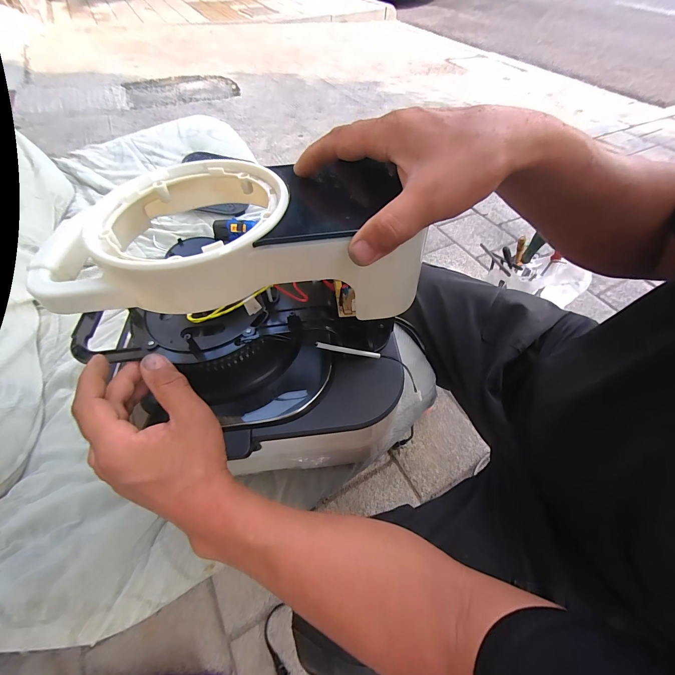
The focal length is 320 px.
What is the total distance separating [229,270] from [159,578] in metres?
0.38

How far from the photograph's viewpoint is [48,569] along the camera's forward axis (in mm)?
325

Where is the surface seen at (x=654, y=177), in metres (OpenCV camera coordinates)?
(0.267, -0.135, 0.269)

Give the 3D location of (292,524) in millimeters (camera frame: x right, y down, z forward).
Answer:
(-38, 159, 272)

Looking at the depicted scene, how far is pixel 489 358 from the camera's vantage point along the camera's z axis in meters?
0.48

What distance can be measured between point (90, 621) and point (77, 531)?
0.294 ft

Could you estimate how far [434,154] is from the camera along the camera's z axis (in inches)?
8.48

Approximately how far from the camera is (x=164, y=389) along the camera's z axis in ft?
0.86

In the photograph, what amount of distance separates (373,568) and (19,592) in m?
0.34

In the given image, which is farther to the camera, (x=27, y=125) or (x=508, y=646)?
(x=27, y=125)

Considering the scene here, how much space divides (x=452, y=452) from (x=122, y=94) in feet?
9.12

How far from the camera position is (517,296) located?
0.50 metres

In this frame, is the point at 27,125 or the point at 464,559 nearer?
the point at 464,559

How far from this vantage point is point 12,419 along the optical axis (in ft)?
1.35

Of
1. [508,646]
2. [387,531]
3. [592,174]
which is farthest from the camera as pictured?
[387,531]

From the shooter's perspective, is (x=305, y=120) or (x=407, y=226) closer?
(x=407, y=226)

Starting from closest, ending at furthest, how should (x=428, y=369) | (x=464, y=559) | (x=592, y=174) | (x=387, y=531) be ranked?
(x=592, y=174)
(x=387, y=531)
(x=464, y=559)
(x=428, y=369)

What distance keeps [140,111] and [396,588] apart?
8.636 feet

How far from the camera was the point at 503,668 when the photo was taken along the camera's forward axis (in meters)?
0.20

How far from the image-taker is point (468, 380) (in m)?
0.49

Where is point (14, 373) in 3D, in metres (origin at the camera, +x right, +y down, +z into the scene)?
(-0.456, 0.051, 0.452)

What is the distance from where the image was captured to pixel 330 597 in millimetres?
247

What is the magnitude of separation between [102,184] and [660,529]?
114.5 cm
